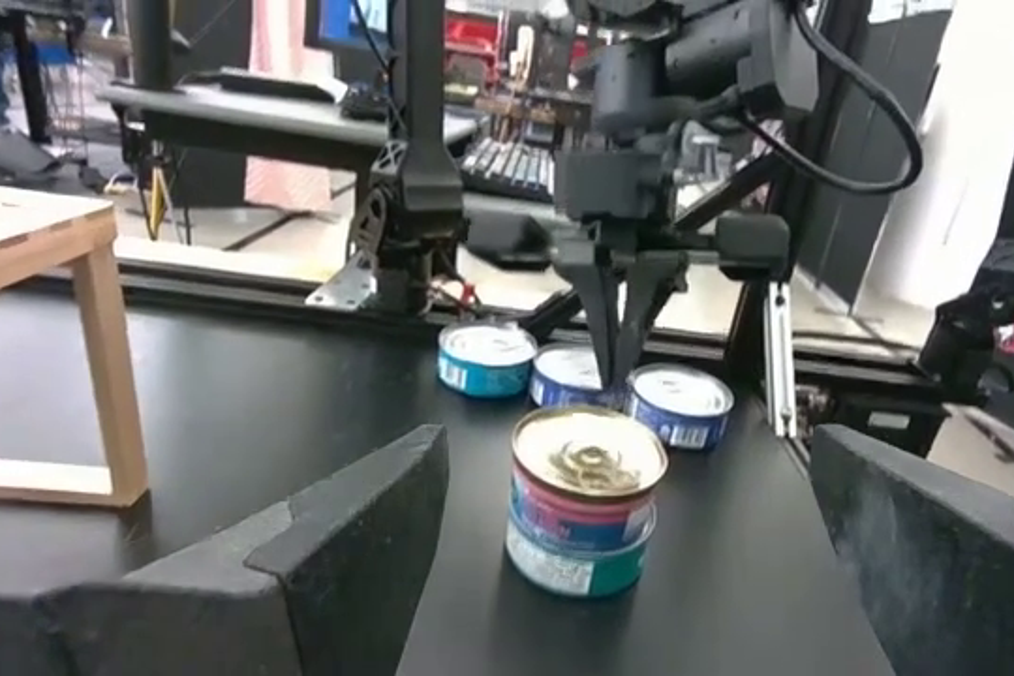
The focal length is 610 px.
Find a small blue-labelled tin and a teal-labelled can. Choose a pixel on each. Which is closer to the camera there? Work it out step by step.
Small blue-labelled tin: at (487, 350), depth ~ 52.7 cm
Teal-labelled can: at (575, 573), depth ~ 32.1 cm
Depths: 32.1 < 52.7
Answer: teal-labelled can
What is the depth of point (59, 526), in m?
0.318
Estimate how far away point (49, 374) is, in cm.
44.0
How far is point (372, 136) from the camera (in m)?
0.838
